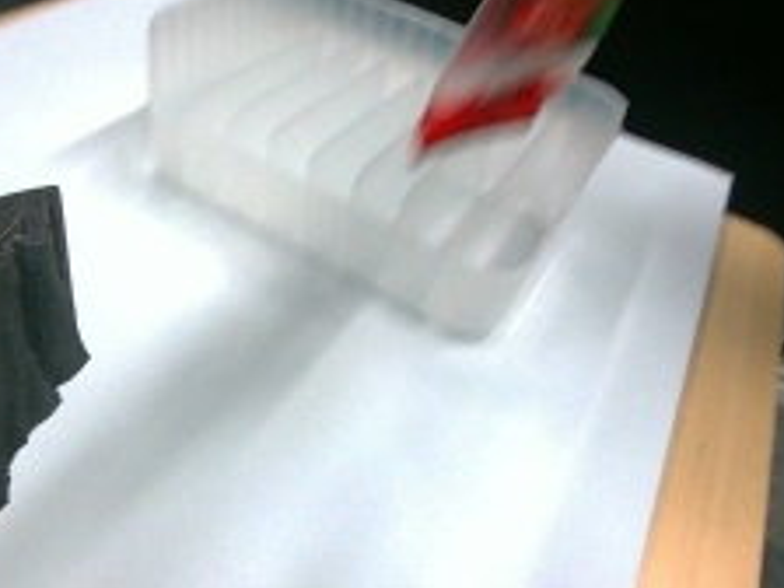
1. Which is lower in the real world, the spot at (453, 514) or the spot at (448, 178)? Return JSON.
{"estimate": "spot at (453, 514)"}
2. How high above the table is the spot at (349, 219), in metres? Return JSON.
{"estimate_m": 0.044}
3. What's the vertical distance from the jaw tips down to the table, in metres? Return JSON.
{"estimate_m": 0.195}
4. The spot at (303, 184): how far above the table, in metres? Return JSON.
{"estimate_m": 0.052}
